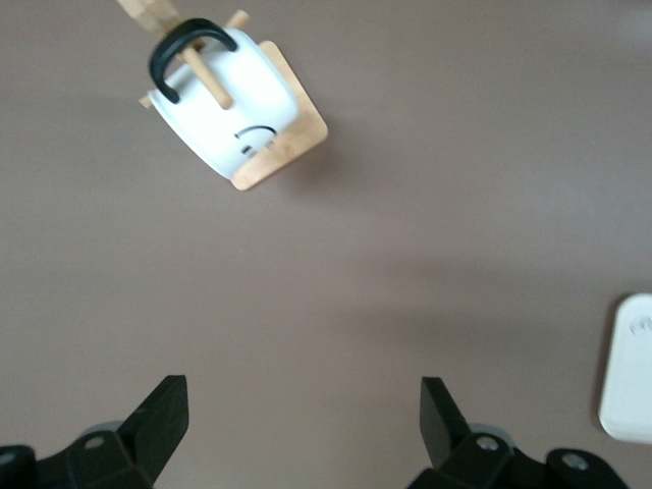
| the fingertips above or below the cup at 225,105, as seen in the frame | below |
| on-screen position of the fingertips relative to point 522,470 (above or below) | above |
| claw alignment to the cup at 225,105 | left: 57 mm; up: 147 mm |
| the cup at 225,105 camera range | 255 mm |
